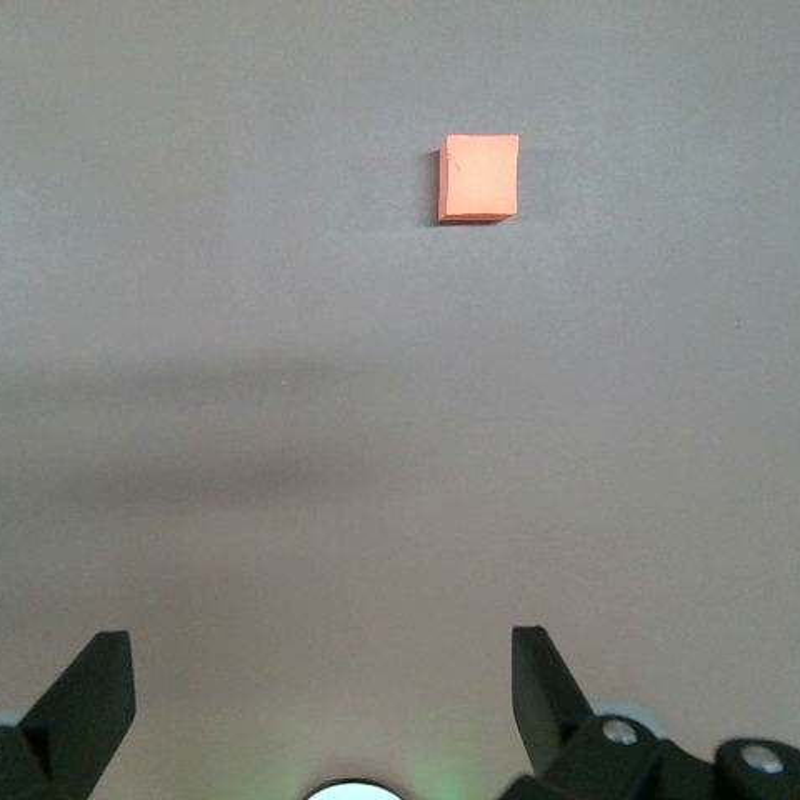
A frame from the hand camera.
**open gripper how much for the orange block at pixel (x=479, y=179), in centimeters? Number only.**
6.5

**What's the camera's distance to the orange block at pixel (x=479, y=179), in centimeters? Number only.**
53.9

